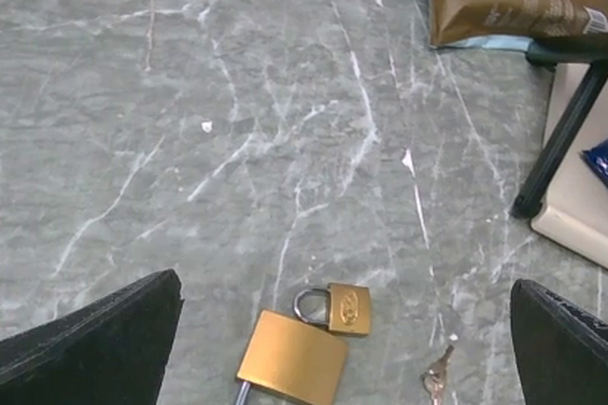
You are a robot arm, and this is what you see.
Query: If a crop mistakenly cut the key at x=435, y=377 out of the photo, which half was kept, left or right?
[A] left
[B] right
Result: A
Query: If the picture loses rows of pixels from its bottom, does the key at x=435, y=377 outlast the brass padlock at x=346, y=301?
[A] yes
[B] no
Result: B
